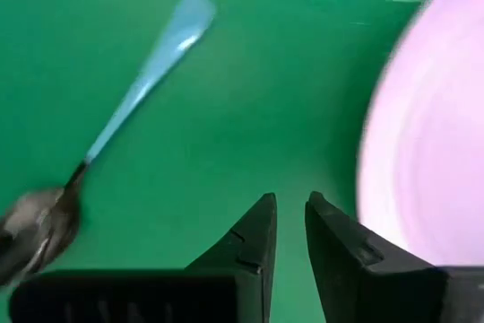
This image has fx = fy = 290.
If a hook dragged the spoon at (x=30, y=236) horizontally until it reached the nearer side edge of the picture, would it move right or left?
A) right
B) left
B
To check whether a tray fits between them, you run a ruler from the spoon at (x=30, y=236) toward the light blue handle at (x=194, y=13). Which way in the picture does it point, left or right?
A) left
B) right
B
